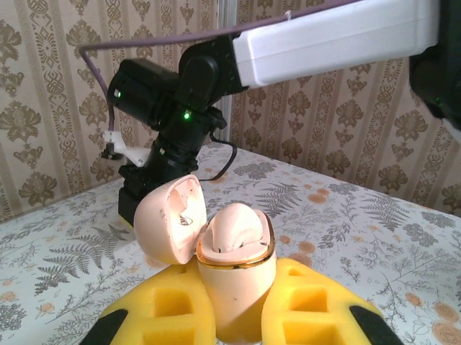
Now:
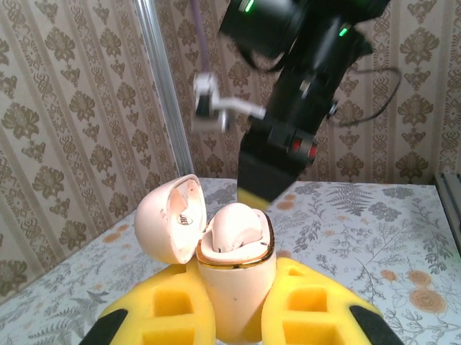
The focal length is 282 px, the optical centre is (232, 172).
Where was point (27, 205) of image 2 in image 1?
[69, 126]
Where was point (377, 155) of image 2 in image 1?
[426, 176]
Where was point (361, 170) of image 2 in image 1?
[403, 186]
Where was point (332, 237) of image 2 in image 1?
[360, 244]
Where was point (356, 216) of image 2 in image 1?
[389, 231]
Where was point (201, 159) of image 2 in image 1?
[240, 128]
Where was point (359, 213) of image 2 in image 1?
[392, 229]
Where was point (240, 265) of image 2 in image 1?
moved
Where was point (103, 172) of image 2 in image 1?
hidden
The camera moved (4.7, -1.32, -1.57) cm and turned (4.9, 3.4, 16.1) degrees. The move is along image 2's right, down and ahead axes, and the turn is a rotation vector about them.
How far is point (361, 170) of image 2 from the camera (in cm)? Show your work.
In image 1: (403, 186)
Lens distortion: small
Corrected for the turn = (403, 186) rotated by (-4.9, -3.4, -16.1) degrees = (382, 165)
Disparity in x = 382 − 361 = 21 px
Pixels from centre = 382 − 232 = 150 px
Depth = (focal length × move right − pixels from centre × move ahead) / disparity = (282 × 4.7 − 150 × (-1.57)) / 21 = (1325.4 − (-235.5)) / 21 = 1560.9 / 21 = 74.3 cm
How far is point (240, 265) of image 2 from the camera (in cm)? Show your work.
In image 1: it moved, so can't triangulate
Depth by eye ≈ 6.7 cm
